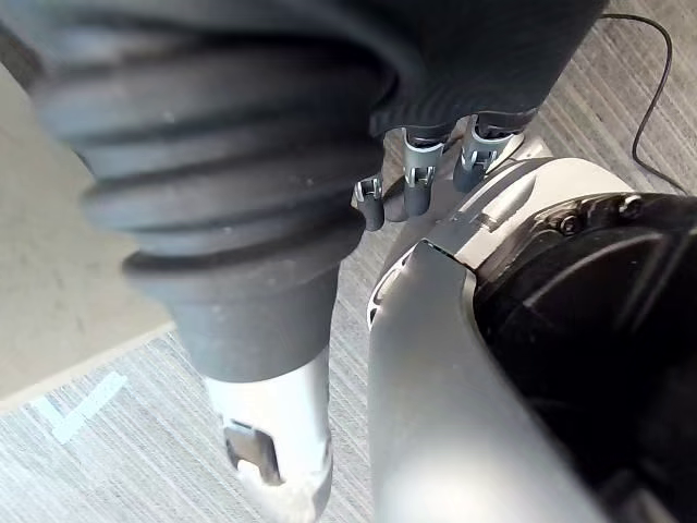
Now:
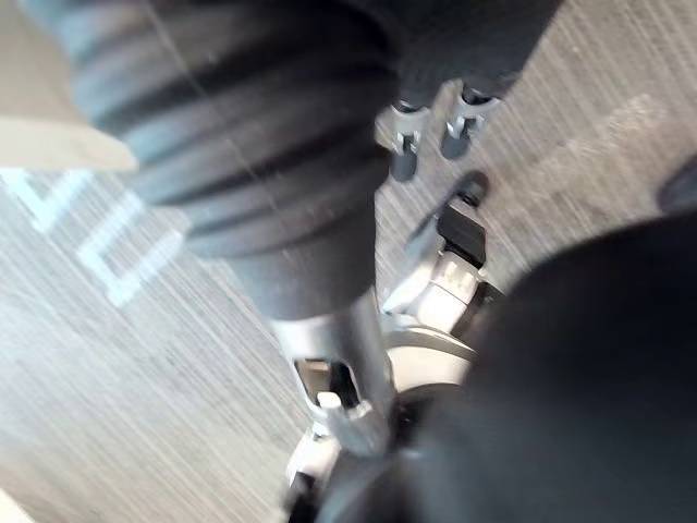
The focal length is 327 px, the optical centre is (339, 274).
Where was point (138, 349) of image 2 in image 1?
[85, 482]
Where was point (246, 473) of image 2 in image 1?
out of view
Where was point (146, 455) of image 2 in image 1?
out of view
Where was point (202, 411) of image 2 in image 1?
out of view
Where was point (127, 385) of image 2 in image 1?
[76, 516]
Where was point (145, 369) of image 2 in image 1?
[92, 501]
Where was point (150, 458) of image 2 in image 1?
out of view
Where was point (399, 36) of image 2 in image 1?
on the gripper
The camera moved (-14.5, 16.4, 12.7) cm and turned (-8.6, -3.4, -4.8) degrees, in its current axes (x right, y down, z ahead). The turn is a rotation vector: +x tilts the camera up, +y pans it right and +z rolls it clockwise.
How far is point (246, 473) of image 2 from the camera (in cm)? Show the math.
Same point in image 1: out of view, so can't triangulate
Depth by eye ~ 87.2 cm
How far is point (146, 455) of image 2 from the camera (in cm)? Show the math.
Same point in image 1: out of view, so can't triangulate
Depth by eye ~ 94.8 cm
